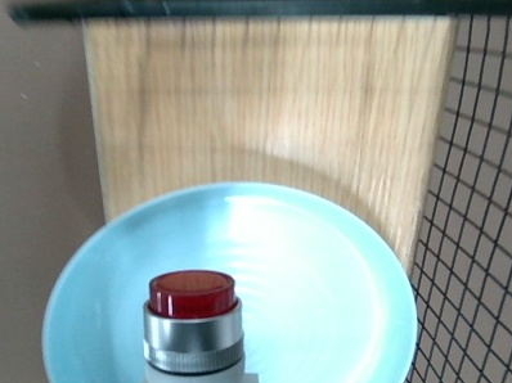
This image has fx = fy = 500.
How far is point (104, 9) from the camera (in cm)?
18.9
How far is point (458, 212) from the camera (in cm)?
41.8
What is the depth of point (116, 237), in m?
0.225
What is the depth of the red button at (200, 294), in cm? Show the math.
Real size ≈ 2.2 cm
Edge pixels: (151, 294), (234, 294)
Size in the image = 234 − 151 = 83 px
Distance from the camera = focal length × real size ÷ size in the image = 500 × 2.2 ÷ 83 = 13.3 cm
